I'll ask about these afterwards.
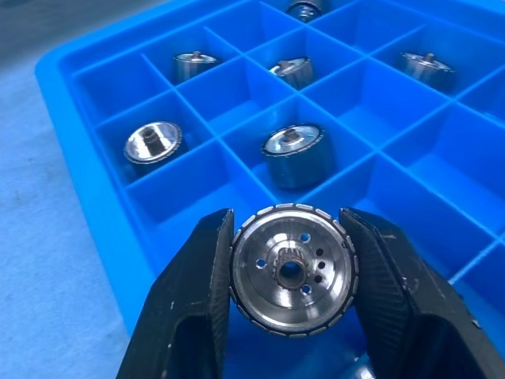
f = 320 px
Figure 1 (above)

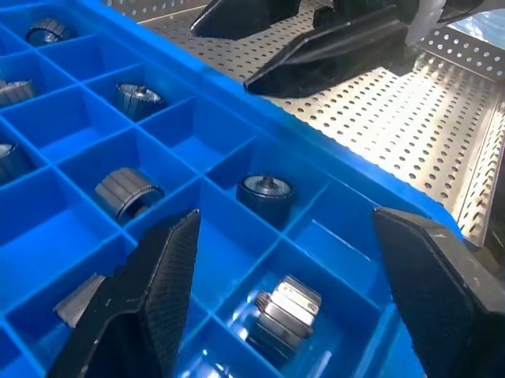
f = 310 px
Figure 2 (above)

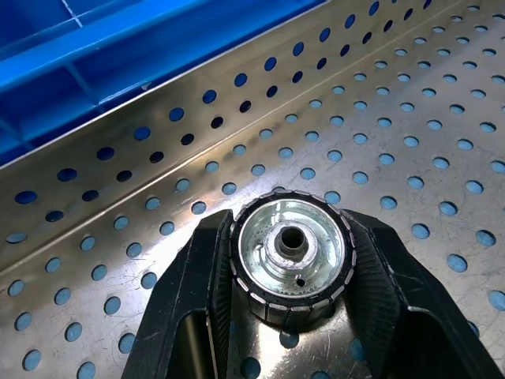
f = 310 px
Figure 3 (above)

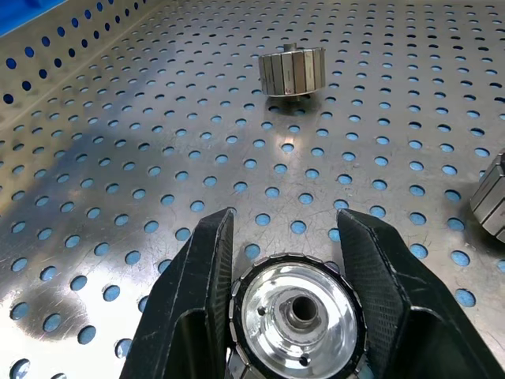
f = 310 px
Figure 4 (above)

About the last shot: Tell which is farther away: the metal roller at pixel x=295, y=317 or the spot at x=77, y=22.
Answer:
the spot at x=77, y=22
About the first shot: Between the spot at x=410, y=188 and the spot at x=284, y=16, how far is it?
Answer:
6.3 in
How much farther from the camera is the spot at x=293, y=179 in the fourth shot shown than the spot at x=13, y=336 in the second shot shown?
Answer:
1.4 in
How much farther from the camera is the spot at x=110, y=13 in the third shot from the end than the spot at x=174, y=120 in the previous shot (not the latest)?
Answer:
4.9 in
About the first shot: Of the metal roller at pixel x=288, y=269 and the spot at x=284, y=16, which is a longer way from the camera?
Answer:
the spot at x=284, y=16
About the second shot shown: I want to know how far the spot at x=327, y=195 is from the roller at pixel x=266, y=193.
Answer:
1.5 in
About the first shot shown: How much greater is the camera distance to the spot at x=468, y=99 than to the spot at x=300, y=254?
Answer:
2.9 in
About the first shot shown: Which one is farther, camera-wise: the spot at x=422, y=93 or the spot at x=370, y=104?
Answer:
the spot at x=370, y=104
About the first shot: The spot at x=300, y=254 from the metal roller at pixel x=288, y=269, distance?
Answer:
0.2 in
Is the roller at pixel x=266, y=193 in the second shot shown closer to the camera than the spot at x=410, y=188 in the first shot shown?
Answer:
no
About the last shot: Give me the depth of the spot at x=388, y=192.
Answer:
5.3 in
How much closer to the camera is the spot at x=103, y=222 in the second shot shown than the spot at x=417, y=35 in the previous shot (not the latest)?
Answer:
1.0 in
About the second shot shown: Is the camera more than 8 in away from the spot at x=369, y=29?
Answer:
no
